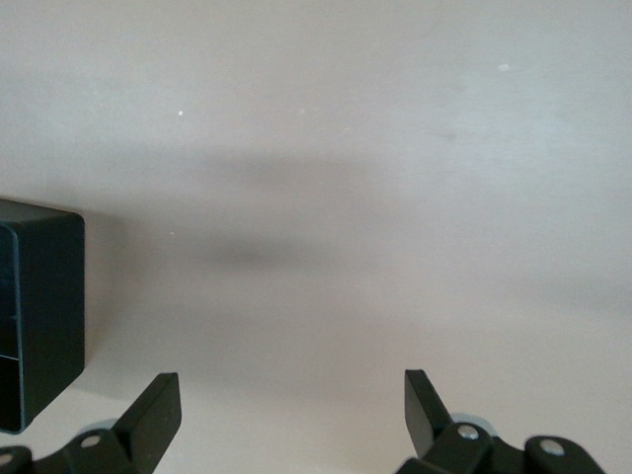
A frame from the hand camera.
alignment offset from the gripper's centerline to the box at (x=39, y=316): Left by 28 centimetres / down by 5 centimetres.
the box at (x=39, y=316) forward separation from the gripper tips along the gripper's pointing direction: 24 centimetres.
